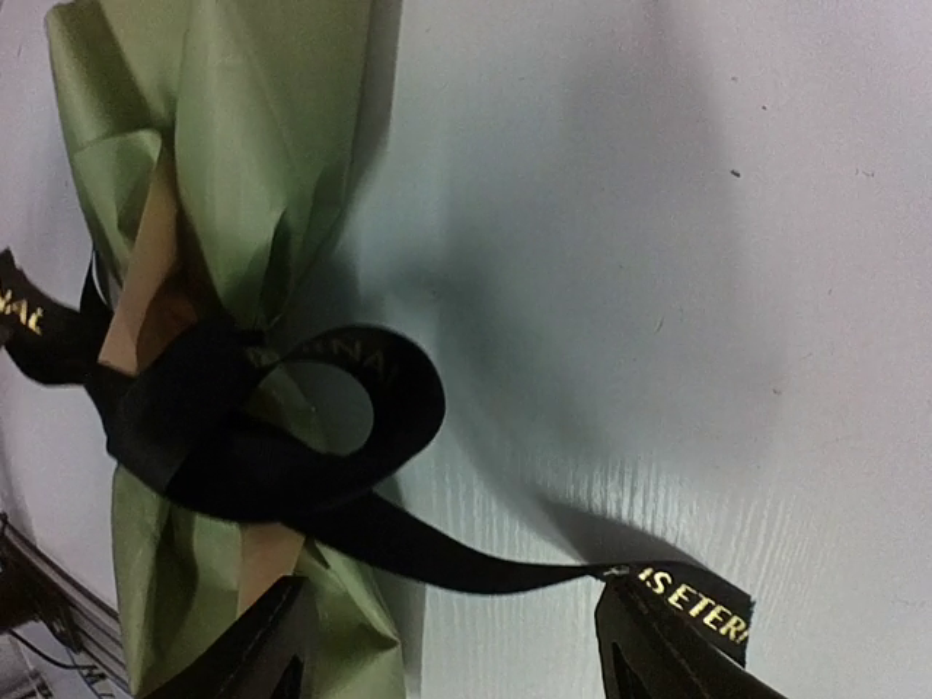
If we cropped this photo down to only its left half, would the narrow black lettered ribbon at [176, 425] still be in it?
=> yes
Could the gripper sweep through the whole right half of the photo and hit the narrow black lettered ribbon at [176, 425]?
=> no
